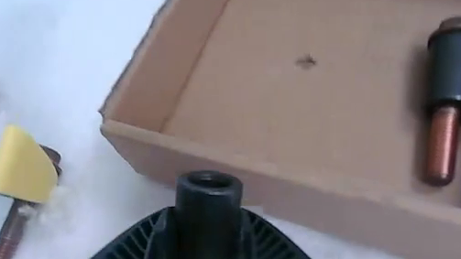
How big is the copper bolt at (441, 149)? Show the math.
Actual size ≈ 3.3 cm
Edge pixels: (438, 184), (447, 106)
Size in pixels = √((447 - 438)² + (184 - 106)²) = 79 px
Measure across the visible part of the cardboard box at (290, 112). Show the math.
Actual size ≈ 13.8 cm
Edge pixels: (102, 112), (422, 112)
Size in pixels = 422 - 102 = 320 px
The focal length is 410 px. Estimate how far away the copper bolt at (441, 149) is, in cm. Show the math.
Depth = focal length · actual size / size in pixels = 410 · 3.3 / 79 = 17.1 cm
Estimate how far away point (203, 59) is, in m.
0.22
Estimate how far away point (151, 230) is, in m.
0.12
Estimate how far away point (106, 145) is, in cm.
21.4
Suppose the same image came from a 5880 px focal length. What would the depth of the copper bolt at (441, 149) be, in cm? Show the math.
Depth = focal length · actual size / size in pixels = 5880 · 3.3 / 79 = 245.6 cm
